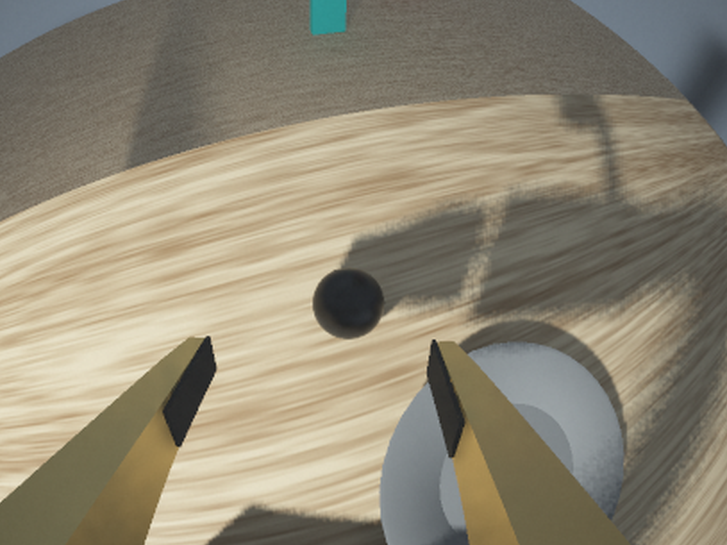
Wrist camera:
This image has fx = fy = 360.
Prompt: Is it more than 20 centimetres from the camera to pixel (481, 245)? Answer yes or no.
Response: yes

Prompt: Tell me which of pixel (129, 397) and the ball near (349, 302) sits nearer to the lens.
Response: pixel (129, 397)

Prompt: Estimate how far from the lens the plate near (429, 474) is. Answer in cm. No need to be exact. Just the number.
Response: 17

